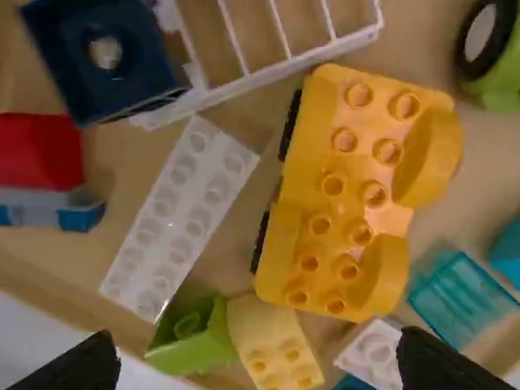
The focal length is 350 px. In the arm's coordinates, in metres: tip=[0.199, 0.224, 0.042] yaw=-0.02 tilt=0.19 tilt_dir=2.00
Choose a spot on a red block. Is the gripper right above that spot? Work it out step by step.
Red block: at (23, 149)
Going straight down, the gripper lands at: (267, 283)
Gap right in the image ≈ -0.090 m
Gap up in the image ≈ 0.049 m
Image right, in the arm's axes = (cos(yaw), sin(yaw)) = (cos(-0.02), sin(-0.02)) = (1.000, -0.020)
Image up, in the arm's axes = (-sin(yaw), cos(yaw)) = (0.020, 1.000)
Move = gap right × image right + gap up × image up = -0.090 × (1.000, -0.020) + 0.049 × (0.020, 1.000) = (-0.089, 0.051) m
Goal = tip + move = (0.199, 0.224) + (-0.089, 0.051) = (0.110, 0.275) m
Length of the move = √((-0.089)² + 0.051²) = 0.103 m
Lined up (within 0.02 m)? 0.103 ≥ 0.02, so no
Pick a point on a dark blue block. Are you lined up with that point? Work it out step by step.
Dark blue block: at (97, 54)
Going straight down, the gripper lands at: (267, 283)
Gap right in the image ≈ -0.047 m
Gap up in the image ≈ 0.077 m
Image right, in the arm's axes = (cos(yaw), sin(yaw)) = (cos(-0.02), sin(-0.02)) = (1.000, -0.020)
Image up, in the arm's axes = (-sin(yaw), cos(yaw)) = (0.020, 1.000)
Move = gap right × image right + gap up × image up = -0.047 × (1.000, -0.020) + 0.077 × (0.020, 1.000) = (-0.045, 0.078) m
Goal = tip + move = (0.199, 0.224) + (-0.045, 0.078) = (0.154, 0.302) m
Length of the move = √((-0.045)² + 0.078²) = 0.090 m
Lined up (within 0.02 m)? 0.090 ≥ 0.02, so no
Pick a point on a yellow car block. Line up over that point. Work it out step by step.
Yellow car block: at (335, 193)
Going straight down, the gripper lands at: (267, 283)
Gap right in the image ≈ 0.024 m
Gap up in the image ≈ 0.033 m
Image right, in the arm's axes = (cos(yaw), sin(yaw)) = (cos(-0.02), sin(-0.02)) = (1.000, -0.020)
Image up, in the arm's axes = (-sin(yaw), cos(yaw)) = (0.020, 1.000)
Move = gap right × image right + gap up × image up = 0.024 × (1.000, -0.020) + 0.033 × (0.020, 1.000) = (0.025, 0.033) m
Goal = tip + move = (0.199, 0.224) + (0.025, 0.033) = (0.224, 0.257) m
Length of the move = √(0.025² + 0.033²) = 0.041 m
Lined up before moving (within 0.02 m)? 0.041 ≥ 0.02, so no
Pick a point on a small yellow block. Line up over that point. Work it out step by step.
Small yellow block: at (275, 348)
Going straight down, the gripper lands at: (267, 283)
Gap right in the image ≈ 0.003 m
Gap up in the image ≈ -0.042 m
Image right, in the arm's axes = (cos(yaw), sin(yaw)) = (cos(-0.02), sin(-0.02)) = (1.000, -0.020)
Image up, in the arm's axes = (-sin(yaw), cos(yaw)) = (0.020, 1.000)
Move = gap right × image right + gap up × image up = 0.003 × (1.000, -0.020) + (-0.042) × (0.020, 1.000) = (0.002, -0.042) m
Goal = tip + move = (0.199, 0.224) + (0.002, -0.042) = (0.201, 0.182) m
Length of the move = √(0.002² + (-0.042)²) = 0.042 m
Lined up before moving (within 0.02 m)? 0.042 ≥ 0.02, so no
